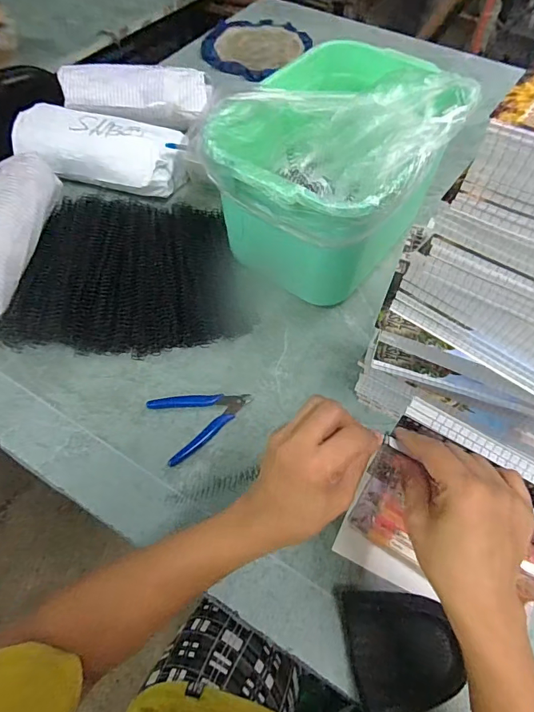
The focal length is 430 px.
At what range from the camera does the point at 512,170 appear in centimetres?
24.8

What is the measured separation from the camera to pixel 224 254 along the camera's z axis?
0.647 m

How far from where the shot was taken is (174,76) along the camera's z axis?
81.4cm

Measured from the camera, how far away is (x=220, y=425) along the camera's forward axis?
20.34 inches

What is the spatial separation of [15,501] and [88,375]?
113.6 centimetres

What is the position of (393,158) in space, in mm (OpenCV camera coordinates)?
(146, -226, 500)

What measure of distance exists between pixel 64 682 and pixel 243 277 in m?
0.496

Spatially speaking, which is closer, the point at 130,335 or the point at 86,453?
the point at 86,453

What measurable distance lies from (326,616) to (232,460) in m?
0.190

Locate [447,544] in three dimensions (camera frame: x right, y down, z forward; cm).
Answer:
(11.0, 11.5, 25.3)

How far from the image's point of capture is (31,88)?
1224 mm

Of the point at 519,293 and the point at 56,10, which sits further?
the point at 56,10

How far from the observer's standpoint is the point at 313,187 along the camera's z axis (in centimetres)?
66.1

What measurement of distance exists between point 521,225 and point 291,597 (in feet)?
1.260

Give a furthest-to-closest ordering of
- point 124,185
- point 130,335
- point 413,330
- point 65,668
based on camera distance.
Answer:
point 124,185 → point 130,335 → point 413,330 → point 65,668

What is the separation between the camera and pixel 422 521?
27.3 cm

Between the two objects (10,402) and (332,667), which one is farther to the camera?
(10,402)

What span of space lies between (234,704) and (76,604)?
29.7 centimetres

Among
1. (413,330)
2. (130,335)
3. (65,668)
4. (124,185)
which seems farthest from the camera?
(124,185)

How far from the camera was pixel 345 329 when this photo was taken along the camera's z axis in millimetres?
602

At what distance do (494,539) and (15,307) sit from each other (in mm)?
598

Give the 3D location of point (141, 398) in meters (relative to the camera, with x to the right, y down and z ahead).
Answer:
(-0.160, 0.056, 0.545)

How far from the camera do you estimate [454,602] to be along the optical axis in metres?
0.249
